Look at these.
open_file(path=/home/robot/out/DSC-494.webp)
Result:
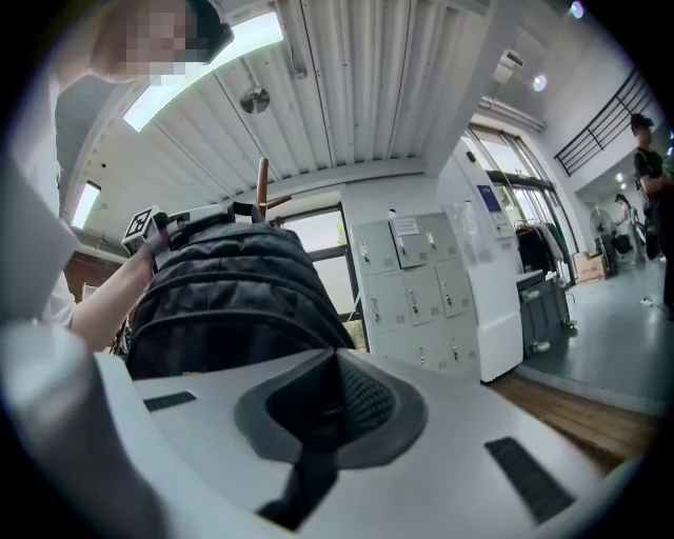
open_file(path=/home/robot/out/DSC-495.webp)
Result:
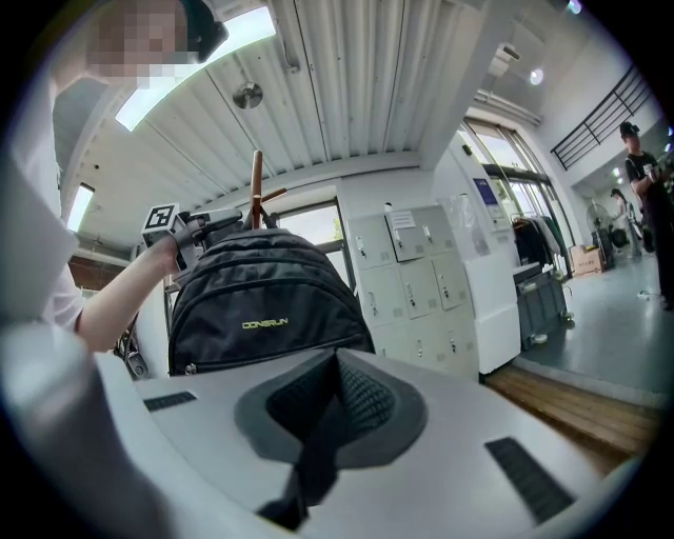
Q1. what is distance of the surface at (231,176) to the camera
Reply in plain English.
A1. I'd estimate 5.3 feet.

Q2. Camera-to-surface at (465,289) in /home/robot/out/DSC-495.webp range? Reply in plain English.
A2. Roughly 3.7 feet.

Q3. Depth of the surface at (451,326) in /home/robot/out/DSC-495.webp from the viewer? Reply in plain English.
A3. I'd estimate 3.6 feet.

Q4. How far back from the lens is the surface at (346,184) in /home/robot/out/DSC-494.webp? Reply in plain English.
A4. It's about 6.3 feet away.

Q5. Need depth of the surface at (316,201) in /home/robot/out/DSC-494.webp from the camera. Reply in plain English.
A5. It's 6.7 feet away.

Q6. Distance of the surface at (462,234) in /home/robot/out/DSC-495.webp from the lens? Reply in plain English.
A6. 4.3 feet from the camera.

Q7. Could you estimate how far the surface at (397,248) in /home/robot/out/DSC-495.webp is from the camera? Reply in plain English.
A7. Depth: 3.9 feet.

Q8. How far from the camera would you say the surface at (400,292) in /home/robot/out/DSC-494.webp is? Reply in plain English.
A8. Somewhere near 3.8 feet.

